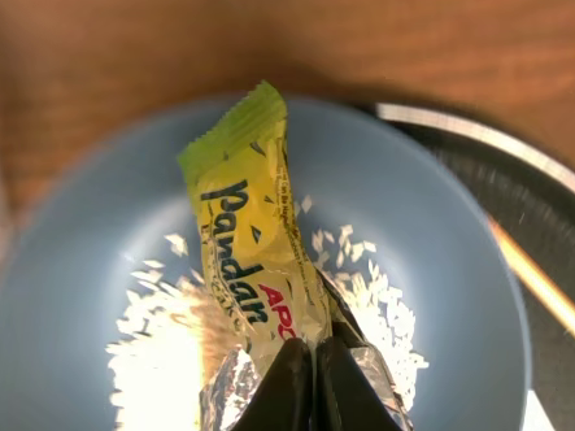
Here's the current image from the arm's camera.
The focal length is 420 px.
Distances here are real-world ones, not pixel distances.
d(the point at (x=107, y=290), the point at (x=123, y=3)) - 14.2 cm
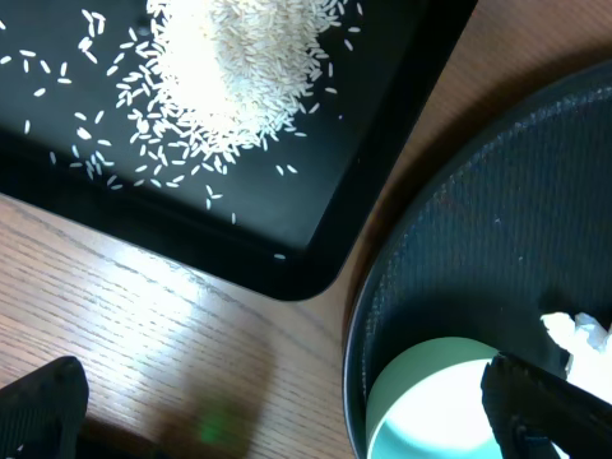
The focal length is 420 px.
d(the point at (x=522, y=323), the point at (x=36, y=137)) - 30.6 cm
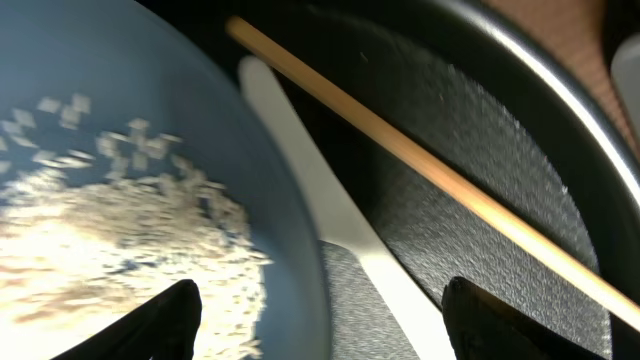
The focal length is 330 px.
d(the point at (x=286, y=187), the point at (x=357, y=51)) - 5.9 cm
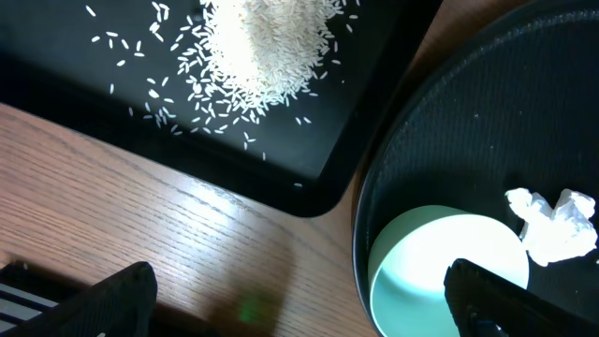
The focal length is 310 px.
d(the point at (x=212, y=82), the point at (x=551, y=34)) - 24.9 cm
